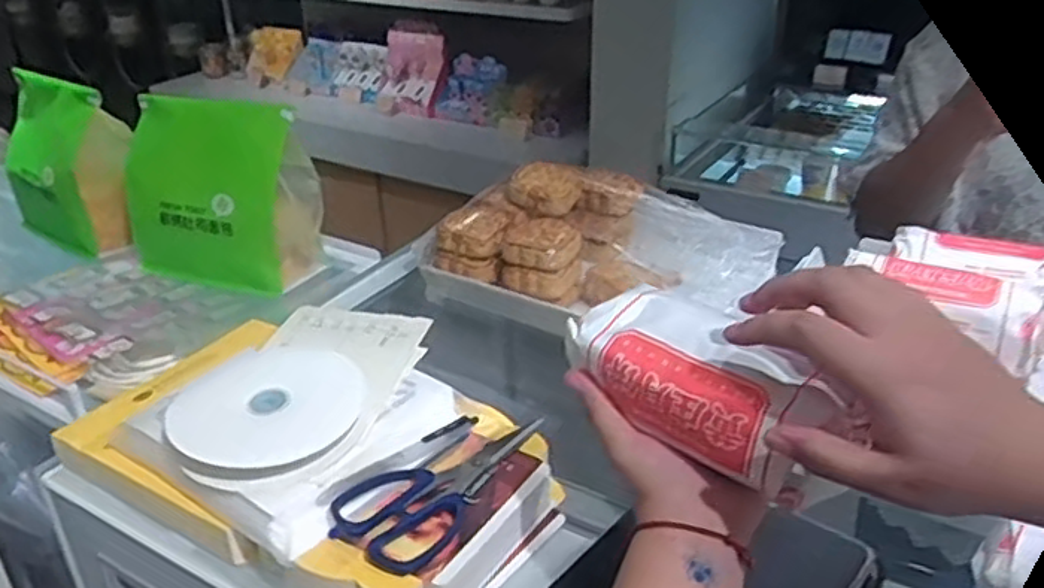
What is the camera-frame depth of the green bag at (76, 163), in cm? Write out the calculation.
Edge pixels: (70, 82), (70, 250)
Actual size across the line of sight ≈ 21.4 cm
Size in the image = 250 - 82 = 168 px
Focal length ≈ 860 px
Distance from the camera = focal length × actual size / size in the image = 860 × 21.4 / 168 = 109.5 cm
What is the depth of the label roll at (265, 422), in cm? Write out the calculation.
Edge pixels: (177, 454), (360, 369)
Actual size across the line of sight ≈ 15.1 cm
Size in the image = √((360 - 177)² + (454 - 369)²) = 202 px
Distance from the camera = focal length × actual size / size in the image = 860 × 15.1 / 202 = 64.3 cm
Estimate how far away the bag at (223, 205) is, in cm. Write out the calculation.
Edge pixels: (225, 99), (225, 287)
Actual size across the line of sight ≈ 21.6 cm
Size in the image = 287 - 99 = 188 px
Distance from the camera = focal length × actual size / size in the image = 860 × 21.6 / 188 = 98.8 cm
